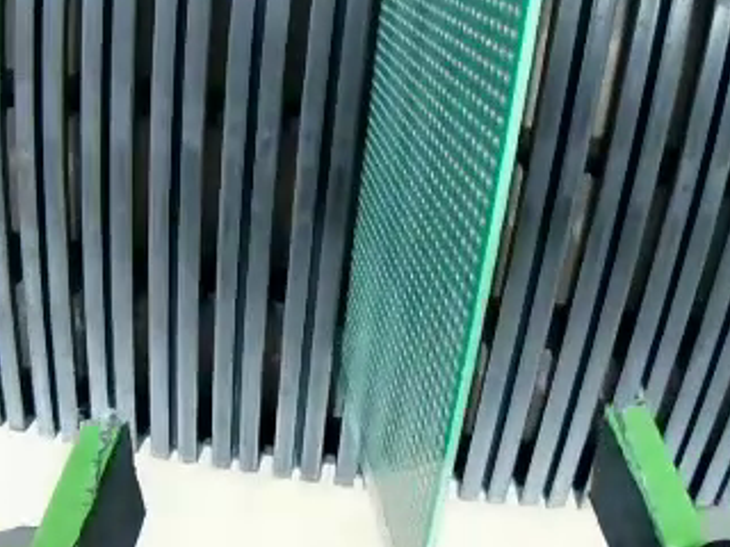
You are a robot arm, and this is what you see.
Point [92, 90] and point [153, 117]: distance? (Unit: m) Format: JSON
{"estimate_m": 0.015}
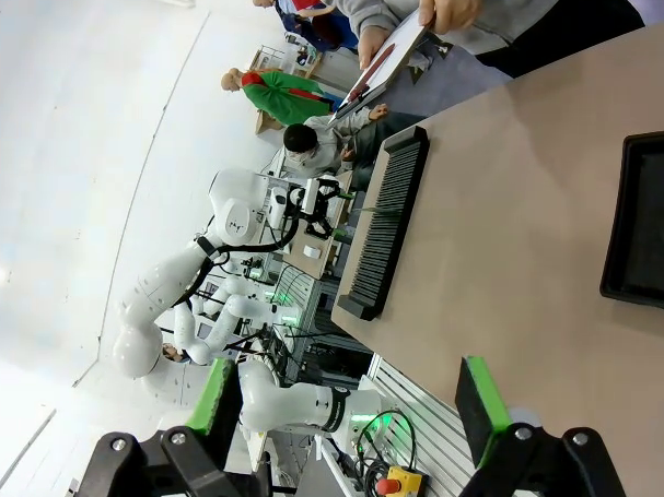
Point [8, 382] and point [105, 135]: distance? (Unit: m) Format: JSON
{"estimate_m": 3.336}
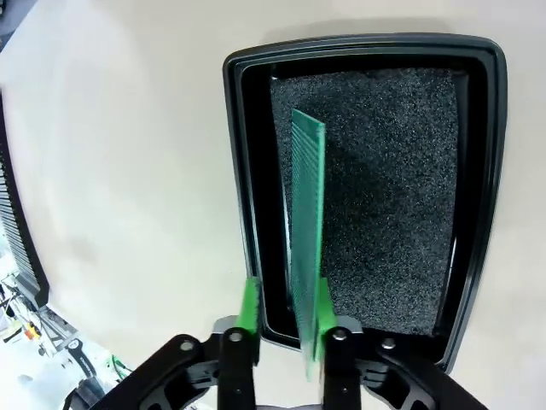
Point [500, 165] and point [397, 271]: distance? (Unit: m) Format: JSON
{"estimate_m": 0.087}
